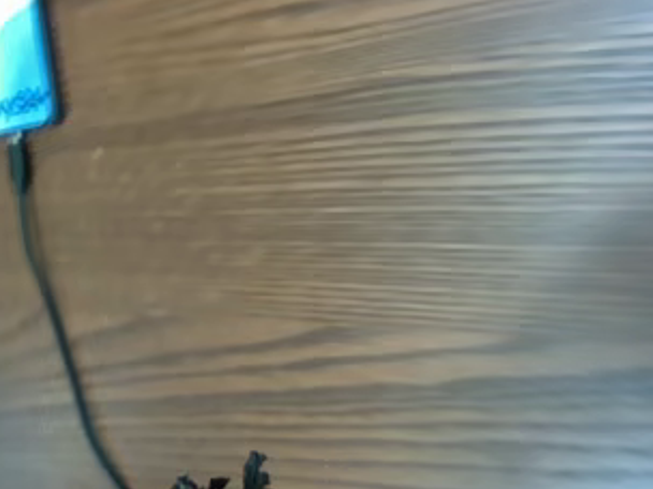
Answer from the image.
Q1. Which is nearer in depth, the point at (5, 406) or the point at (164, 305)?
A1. point at (164, 305)

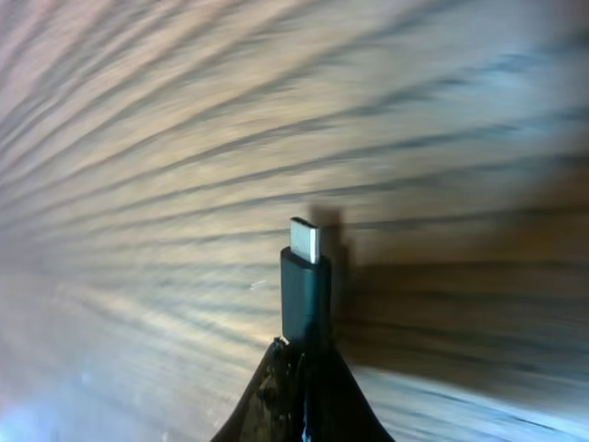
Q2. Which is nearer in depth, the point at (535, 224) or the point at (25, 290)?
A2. point at (535, 224)

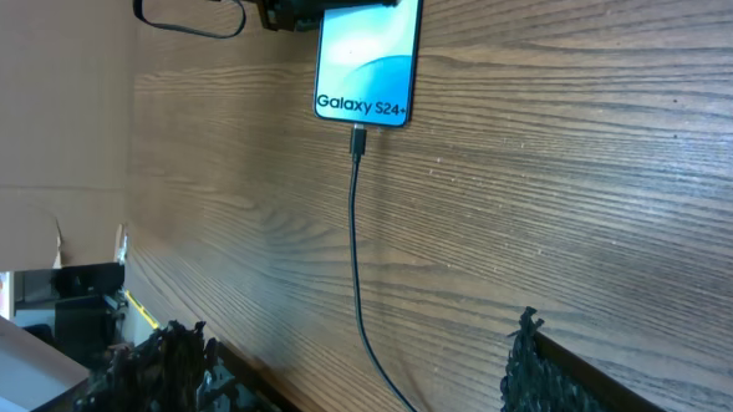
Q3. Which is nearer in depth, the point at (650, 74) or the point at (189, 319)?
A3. point at (650, 74)

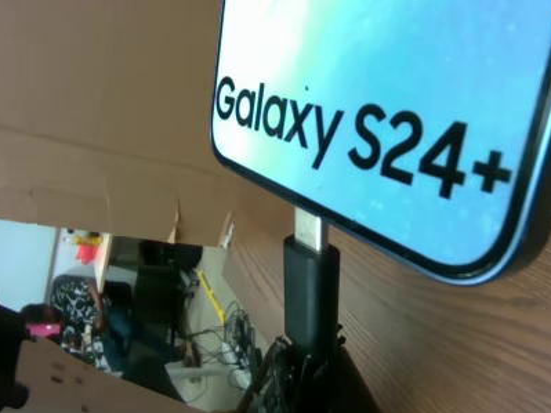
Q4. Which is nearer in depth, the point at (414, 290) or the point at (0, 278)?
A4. point at (414, 290)

